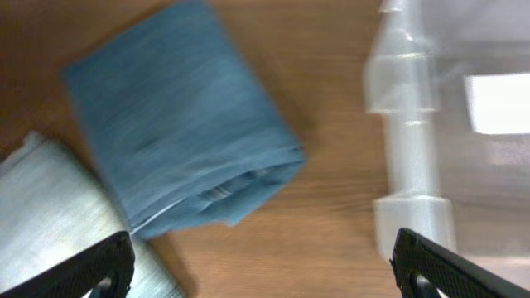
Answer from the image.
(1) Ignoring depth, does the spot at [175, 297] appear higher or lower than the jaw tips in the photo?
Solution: lower
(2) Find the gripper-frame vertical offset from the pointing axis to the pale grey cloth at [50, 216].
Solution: down 11.4 cm
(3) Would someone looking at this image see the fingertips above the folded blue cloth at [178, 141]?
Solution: no
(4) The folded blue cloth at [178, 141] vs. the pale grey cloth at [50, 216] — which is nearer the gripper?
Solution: the folded blue cloth
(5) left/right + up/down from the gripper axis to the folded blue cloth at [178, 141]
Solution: left 8.8 cm, down 4.0 cm
